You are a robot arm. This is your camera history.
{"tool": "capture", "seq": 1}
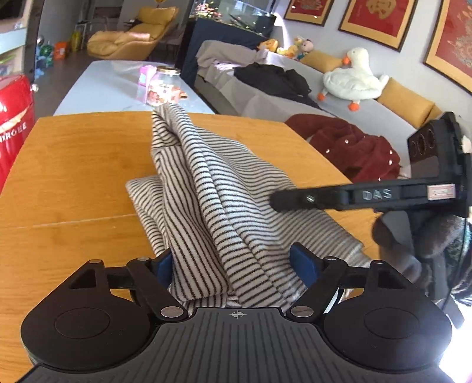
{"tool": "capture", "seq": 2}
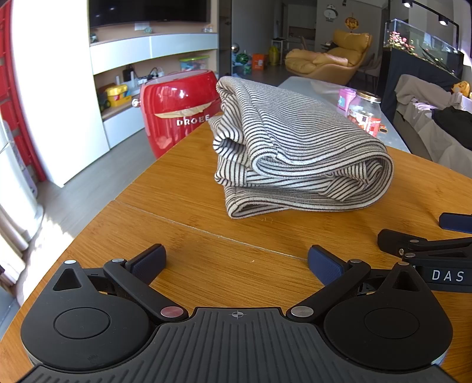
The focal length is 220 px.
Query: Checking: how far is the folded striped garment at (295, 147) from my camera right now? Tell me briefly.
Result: Somewhere near 178 millimetres.
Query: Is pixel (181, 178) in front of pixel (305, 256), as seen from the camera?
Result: no
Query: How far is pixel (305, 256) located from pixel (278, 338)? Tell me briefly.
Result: They're about 115 millimetres apart.
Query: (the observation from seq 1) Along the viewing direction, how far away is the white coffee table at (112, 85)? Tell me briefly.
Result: The white coffee table at (112, 85) sits about 793 millimetres away.
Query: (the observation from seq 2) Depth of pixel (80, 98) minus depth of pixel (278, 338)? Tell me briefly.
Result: Something like 964 millimetres.
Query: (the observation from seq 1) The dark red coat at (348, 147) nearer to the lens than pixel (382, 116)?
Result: yes
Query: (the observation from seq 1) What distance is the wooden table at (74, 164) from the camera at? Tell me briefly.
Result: Approximately 221 millimetres.
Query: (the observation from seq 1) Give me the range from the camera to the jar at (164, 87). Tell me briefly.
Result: That's 667 millimetres.
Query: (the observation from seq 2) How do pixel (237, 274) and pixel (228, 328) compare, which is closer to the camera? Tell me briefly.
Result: Pixel (228, 328) is nearer the lens.
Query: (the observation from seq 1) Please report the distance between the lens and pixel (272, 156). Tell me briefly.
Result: I'd estimate 395 millimetres.
